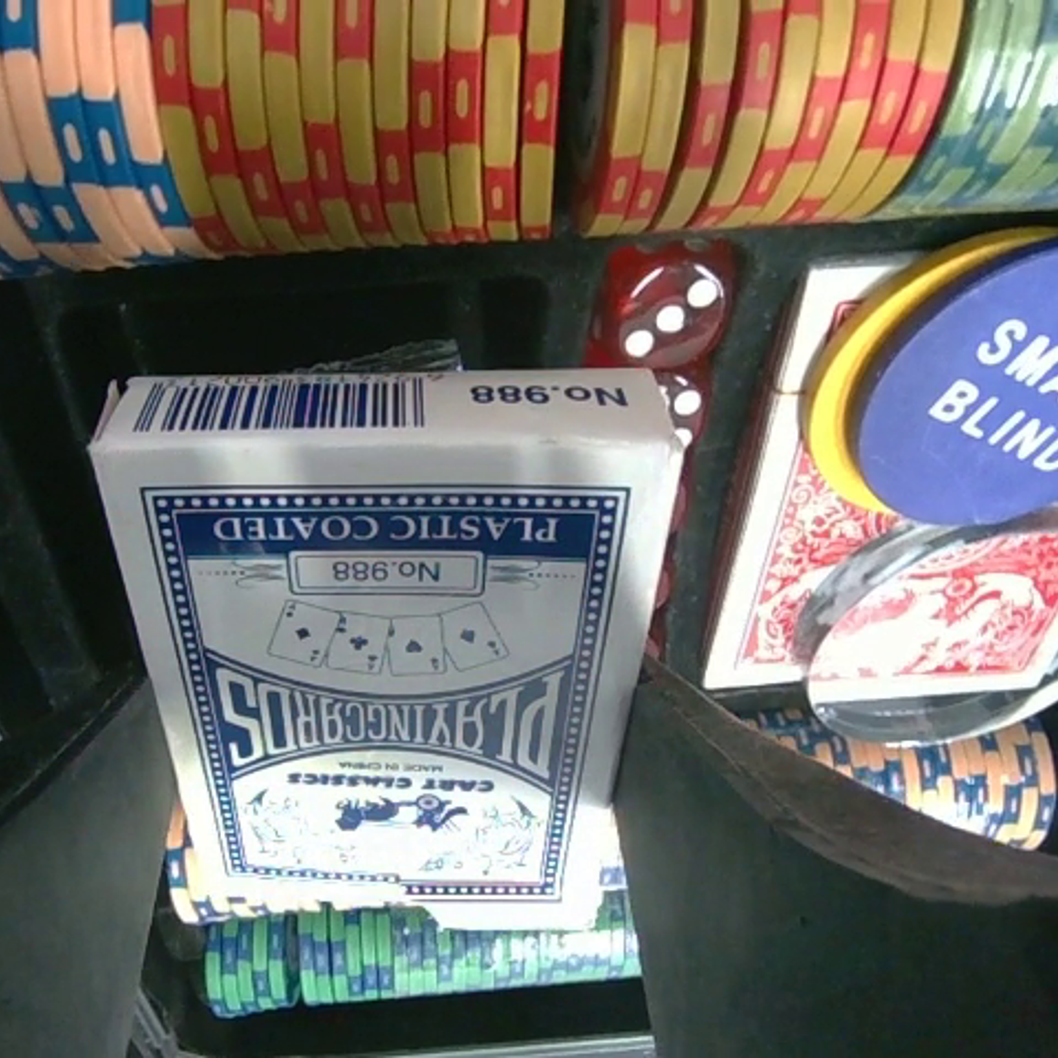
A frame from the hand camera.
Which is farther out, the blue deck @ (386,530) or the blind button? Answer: The blind button.
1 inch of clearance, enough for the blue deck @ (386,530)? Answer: No.
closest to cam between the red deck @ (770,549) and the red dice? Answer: The red dice.
